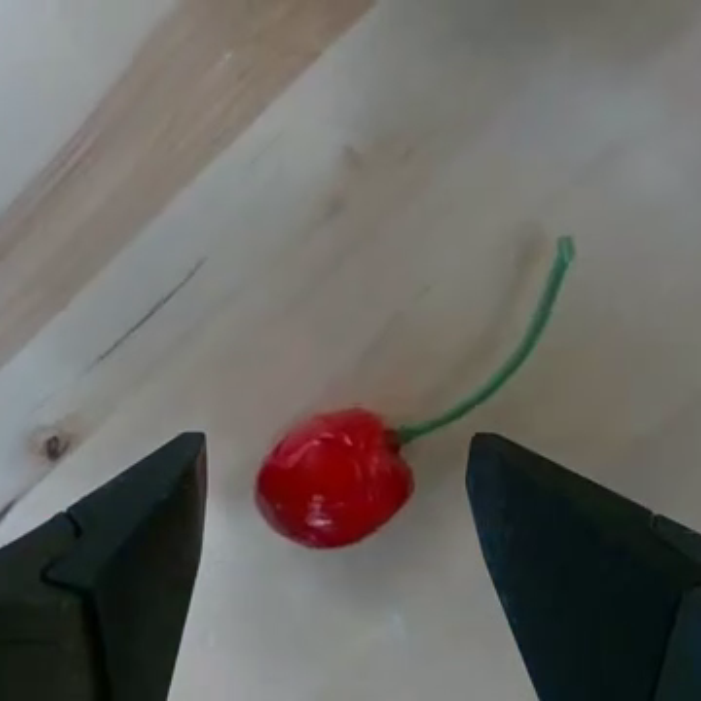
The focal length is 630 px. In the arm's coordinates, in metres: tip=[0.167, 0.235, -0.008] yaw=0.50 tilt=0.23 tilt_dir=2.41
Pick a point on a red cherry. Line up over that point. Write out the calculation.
Red cherry: at (333, 478)
Where the gripper would land: (351, 467)
Error right in the picture ≈ -0.003 m
Error up in the picture ≈ 0.003 m
Picture right, in the arm's axes = (cos(yaw), sin(yaw)) = (cos(0.50), sin(0.50)) = (0.878, 0.479)
Picture up, in the arm's axes = (-sin(yaw), cos(yaw)) = (-0.479, 0.878)
Move = error right * picture right + error up * picture up = -0.003 * (0.878, 0.479) + 0.003 * (-0.479, 0.878) = (-0.004, 0.001) m
Goal = tip + move = (0.167, 0.235) + (-0.004, 0.001) = (0.163, 0.236) m
Length of the move = sqrt((-0.004)^2 + 0.001^2) = 0.004 m
Lined up to begin with (within 0.02 m)? 0.004 < 0.02, so yes
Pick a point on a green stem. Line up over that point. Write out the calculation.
Green stem: at (511, 367)
Where the gripper would land: (351, 467)
Error right in the picture ≈ 0.028 m
Error up in the picture ≈ 0.016 m
Picture right, in the arm's axes = (cos(yaw), sin(yaw)) = (cos(0.50), sin(0.50)) = (0.878, 0.479)
Picture up, in the arm's axes = (-sin(yaw), cos(yaw)) = (-0.479, 0.878)
Move = error right * picture right + error up * picture up = 0.028 * (0.878, 0.479) + 0.016 * (-0.479, 0.878) = (0.017, 0.027) m
Goal = tip + move = (0.167, 0.235) + (0.017, 0.027) = (0.184, 0.262) m
Length of the move = sqrt(0.017^2 + 0.027^2) = 0.032 m
Lined up to begin with (within 0.02 m)? 0.032 >= 0.02, so no
